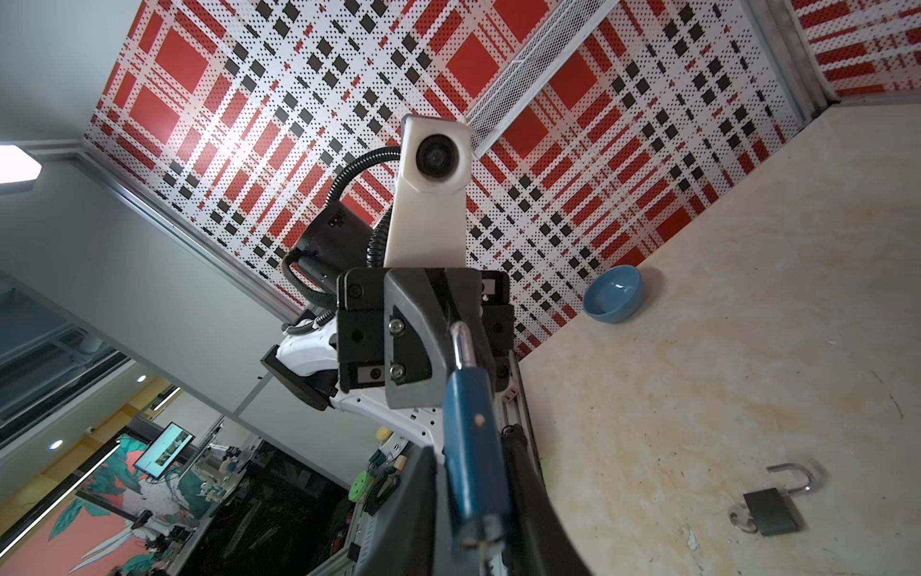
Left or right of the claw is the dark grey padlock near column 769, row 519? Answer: right
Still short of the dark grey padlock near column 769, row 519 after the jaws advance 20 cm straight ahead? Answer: No
